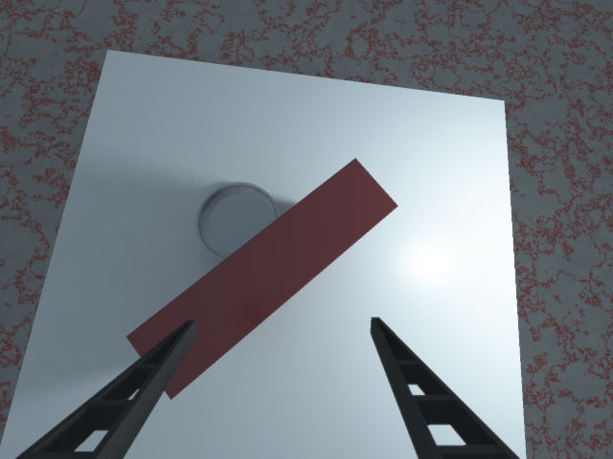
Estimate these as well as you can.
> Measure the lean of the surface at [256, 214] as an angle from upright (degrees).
~90 degrees
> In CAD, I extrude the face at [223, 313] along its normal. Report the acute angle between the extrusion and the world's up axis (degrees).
~0 degrees
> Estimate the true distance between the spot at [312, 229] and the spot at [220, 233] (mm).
~242 millimetres
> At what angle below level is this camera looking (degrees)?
~79 degrees
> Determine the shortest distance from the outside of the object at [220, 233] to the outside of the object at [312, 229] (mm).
~5 millimetres
